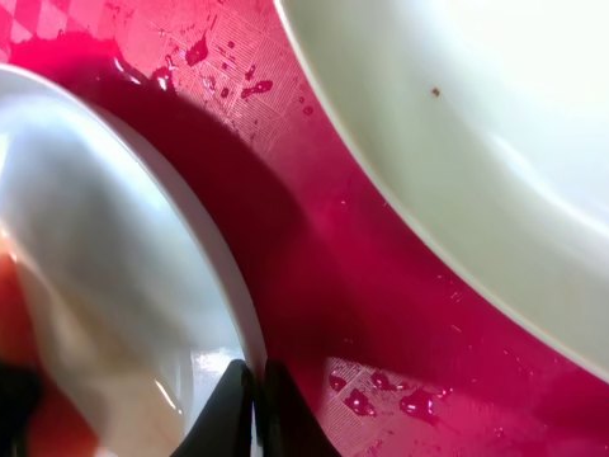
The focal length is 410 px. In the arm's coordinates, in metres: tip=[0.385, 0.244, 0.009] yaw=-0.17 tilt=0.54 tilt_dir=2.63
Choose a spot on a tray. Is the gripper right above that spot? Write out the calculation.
Tray: pixel (363, 316)
Where the gripper would land: (287, 344)
Error right in the picture ≈ 0.020 m
Error up in the picture ≈ 0.013 m
Picture right, in the arm's axes = (cos(yaw), sin(yaw)) = (cos(-0.17), sin(-0.17)) = (0.986, -0.169)
Picture up, in the arm's axes = (-sin(yaw), cos(yaw)) = (0.169, 0.986)
Move = error right × picture right + error up × picture up = 0.020 × (0.986, -0.169) + 0.013 × (0.169, 0.986) = (0.022, 0.009) m
New position = tip + move = (0.385, 0.244) + (0.022, 0.009) = (0.407, 0.253) m
Length of the move = √(0.022² + 0.009²) = 0.024 m
Lined up (within 0.02 m)? 0.024 ≥ 0.02, so no
